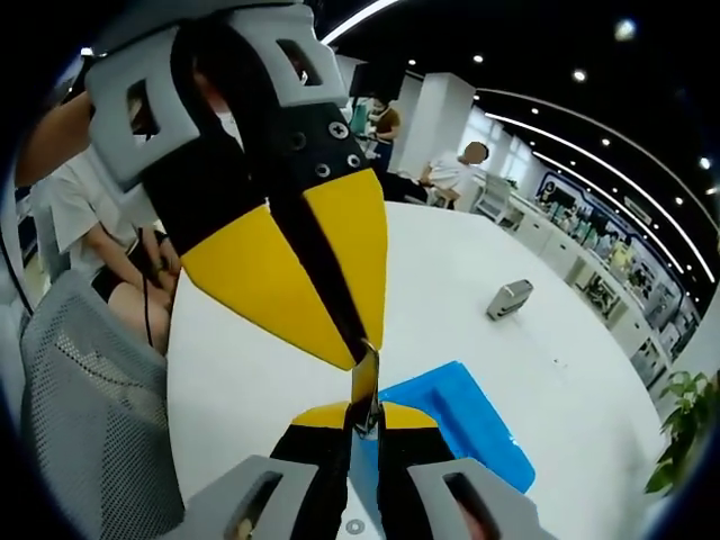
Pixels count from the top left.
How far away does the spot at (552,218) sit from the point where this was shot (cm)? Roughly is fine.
311 cm.
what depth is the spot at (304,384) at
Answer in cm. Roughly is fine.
23 cm.
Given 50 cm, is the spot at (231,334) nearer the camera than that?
Yes.
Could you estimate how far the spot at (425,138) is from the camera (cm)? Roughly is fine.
285 cm.
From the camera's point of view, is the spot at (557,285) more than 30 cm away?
Yes.
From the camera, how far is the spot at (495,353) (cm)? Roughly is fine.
33 cm.
